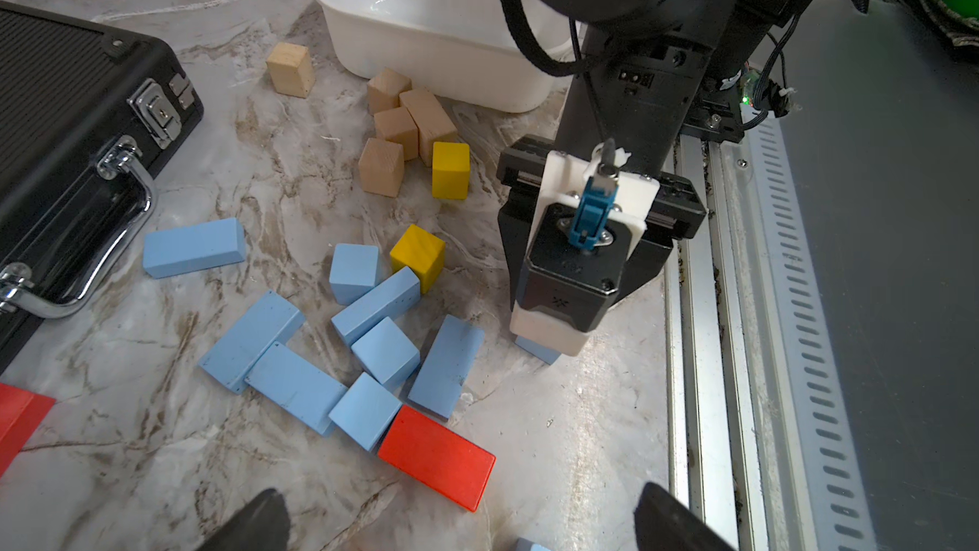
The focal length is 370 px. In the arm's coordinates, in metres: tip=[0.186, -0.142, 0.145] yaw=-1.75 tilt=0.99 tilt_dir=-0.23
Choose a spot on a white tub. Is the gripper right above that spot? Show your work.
White tub: at (388, 25)
Where the gripper would land: (446, 513)
Error right in the image ≈ -0.055 m
Error up in the image ≈ 0.335 m
Image right, in the arm's axes = (cos(yaw), sin(yaw)) = (cos(-1.75), sin(-1.75)) = (-0.178, -0.984)
Image up, in the arm's axes = (-sin(yaw), cos(yaw)) = (0.984, -0.178)
Move = error right * image right + error up * image up = -0.055 * (-0.178, -0.984) + 0.335 * (0.984, -0.178) = (0.339, -0.006) m
Target = tip + move = (0.186, -0.142) + (0.339, -0.006) = (0.525, -0.148) m
Distance to move = sqrt(0.339^2 + (-0.006)^2) = 0.339 m
Lined up (within 0.02 m)? 0.339 >= 0.02, so no
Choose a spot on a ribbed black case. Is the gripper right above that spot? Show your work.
Ribbed black case: at (42, 75)
Where the gripper would land: (446, 513)
Error right in the image ≈ -0.284 m
Error up in the image ≈ 0.248 m
Image right, in the arm's axes = (cos(yaw), sin(yaw)) = (cos(-1.75), sin(-1.75)) = (-0.178, -0.984)
Image up, in the arm's axes = (-sin(yaw), cos(yaw)) = (0.984, -0.178)
Move = error right * image right + error up * image up = -0.284 * (-0.178, -0.984) + 0.248 * (0.984, -0.178) = (0.295, 0.235) m
Target = tip + move = (0.186, -0.142) + (0.295, 0.235) = (0.481, 0.093) m
Distance to move = sqrt(0.295^2 + 0.235^2) = 0.377 m
Lined up (within 0.02 m)? 0.377 >= 0.02, so no
